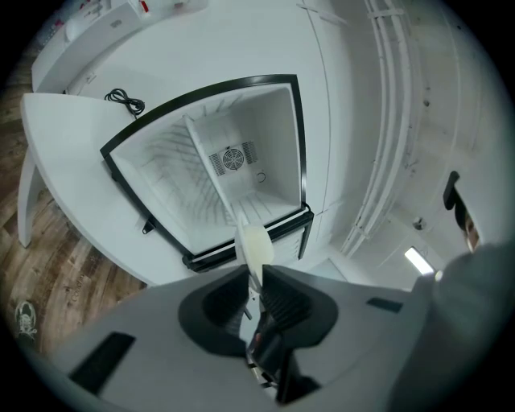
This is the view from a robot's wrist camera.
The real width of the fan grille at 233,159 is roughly 8 centimetres.
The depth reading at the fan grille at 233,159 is 44 centimetres.
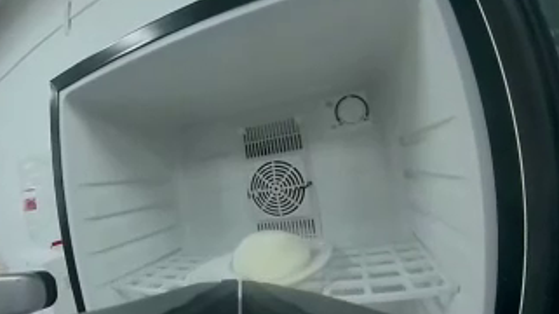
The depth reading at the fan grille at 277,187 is 37 centimetres.
